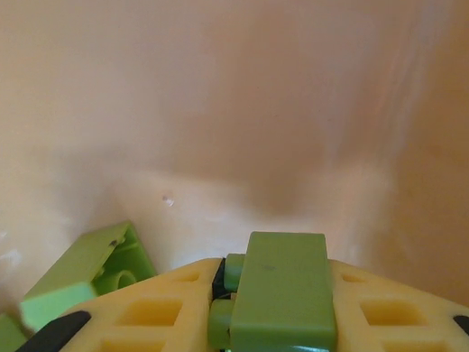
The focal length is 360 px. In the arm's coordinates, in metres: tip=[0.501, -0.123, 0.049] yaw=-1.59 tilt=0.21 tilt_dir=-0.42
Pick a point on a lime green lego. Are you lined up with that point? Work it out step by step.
Lime green lego: at (279, 301)
Where the gripper would land: (264, 230)
Offset right in the picture ≈ 0.000 m
Offset up in the picture ≈ 0.011 m, after correcting for the viewing angle (in raw pixels, the point is below the landing spot)
Picture right, in the arm's axes = (cos(yaw), sin(yaw)) = (cos(-1.59), sin(-1.59)) = (-0.019, -1.000)
Picture up, in the arm's axes = (-sin(yaw), cos(yaw)) = (1.000, -0.019)
Move = offset right × picture right + offset up × picture up = 0.000 × (-0.019, -1.000) + 0.011 × (1.000, -0.019) = (0.011, 0.000) m
Goal = tip + move = (0.501, -0.123) + (0.011, 0.000) = (0.512, -0.123) m
Length of the move = √(0.011² + 0.000²) = 0.011 m
Lined up (within 0.02 m)? 0.011 < 0.02, so yes
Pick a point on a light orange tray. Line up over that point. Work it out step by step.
Light orange tray: at (252, 62)
Where the gripper would land: (264, 230)
Offset right in the picture ≈ -0.003 m
Offset up in the picture ≈ 0.055 m
Picture right, in the arm's axes = (cos(yaw), sin(yaw)) = (cos(-1.59), sin(-1.59)) = (-0.019, -1.000)
Picture up, in the arm's axes = (-sin(yaw), cos(yaw)) = (1.000, -0.019)
Move = offset right × picture right + offset up × picture up = -0.003 × (-0.019, -1.000) + 0.055 × (1.000, -0.019) = (0.055, 0.002) m
Goal = tip + move = (0.501, -0.123) + (0.055, 0.002) = (0.556, -0.121) m
Length of the move = √(0.055² + 0.002²) = 0.055 m
Lined up to begin with (within 0.02 m)? 0.055 ≥ 0.02, so no
